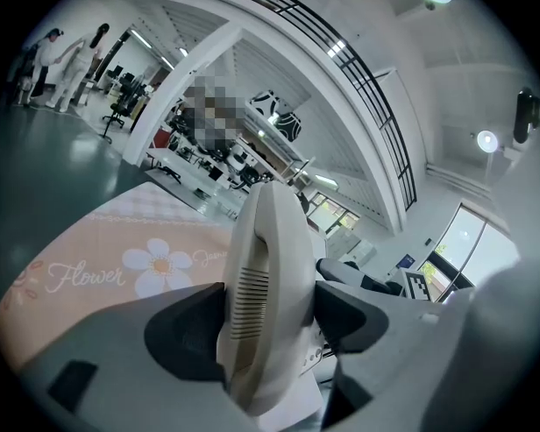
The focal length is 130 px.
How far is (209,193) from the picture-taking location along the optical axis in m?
1.86

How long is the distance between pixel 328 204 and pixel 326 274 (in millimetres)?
5652

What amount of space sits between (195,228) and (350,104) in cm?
232.8

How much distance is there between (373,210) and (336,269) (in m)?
4.68

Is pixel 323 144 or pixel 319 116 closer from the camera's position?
pixel 319 116

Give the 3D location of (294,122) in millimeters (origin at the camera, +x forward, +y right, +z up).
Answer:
(1592, 342, 1301)

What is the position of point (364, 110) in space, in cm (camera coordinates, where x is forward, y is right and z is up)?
(134.9, 134.0, 150.9)

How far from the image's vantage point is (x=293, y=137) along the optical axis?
5.539 ft

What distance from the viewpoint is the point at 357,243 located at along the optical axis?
3265mm

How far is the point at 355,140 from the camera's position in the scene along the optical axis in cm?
161.1

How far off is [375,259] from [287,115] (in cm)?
388.6

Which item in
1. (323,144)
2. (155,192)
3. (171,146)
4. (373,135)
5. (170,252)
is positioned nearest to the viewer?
(170,252)

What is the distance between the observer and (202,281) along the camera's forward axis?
0.31 m

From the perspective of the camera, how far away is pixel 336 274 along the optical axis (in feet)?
0.45

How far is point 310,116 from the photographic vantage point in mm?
2245

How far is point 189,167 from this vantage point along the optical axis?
1915mm

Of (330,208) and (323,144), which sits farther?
(330,208)

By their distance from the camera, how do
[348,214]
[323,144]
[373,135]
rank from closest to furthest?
[373,135] < [323,144] < [348,214]

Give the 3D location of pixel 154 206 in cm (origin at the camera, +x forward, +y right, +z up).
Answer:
(37.4, -39.7, 3.3)

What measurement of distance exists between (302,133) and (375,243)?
142.57 inches

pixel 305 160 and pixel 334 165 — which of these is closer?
pixel 305 160

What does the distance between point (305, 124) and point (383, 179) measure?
203.1cm

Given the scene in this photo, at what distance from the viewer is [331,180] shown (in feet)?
12.37
